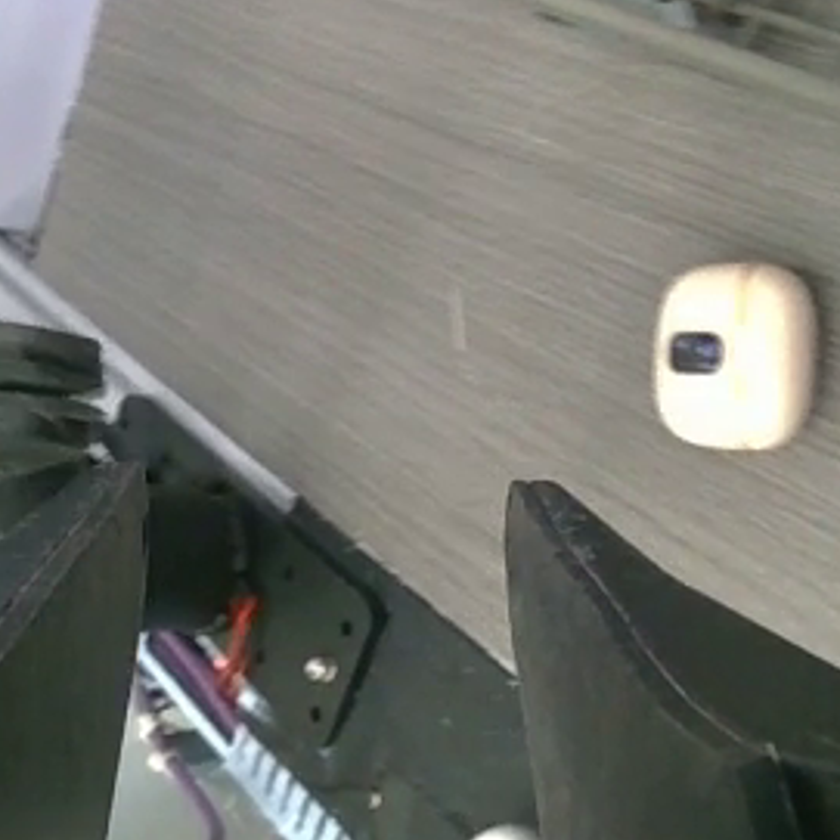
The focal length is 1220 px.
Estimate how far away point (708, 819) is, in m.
0.07
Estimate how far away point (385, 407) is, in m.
0.47
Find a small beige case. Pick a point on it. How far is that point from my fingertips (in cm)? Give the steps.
Where the fingertips would meet: at (319, 508), depth: about 14.9 cm
Small beige case: at (742, 330), depth: about 33.4 cm
Ahead = object depth - fingertip depth = 33.4 - 14.9 = 18.5 cm
Right of the fingertips: about 11.3 cm
Down from the fingertips: about -2.7 cm
Distance = sqrt(ahead^2 + right^2 + down^2) = sqrt(18.5^2 + 11.3^2 + (-2.7)^2) = 21.8 cm
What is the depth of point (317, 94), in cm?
50.8
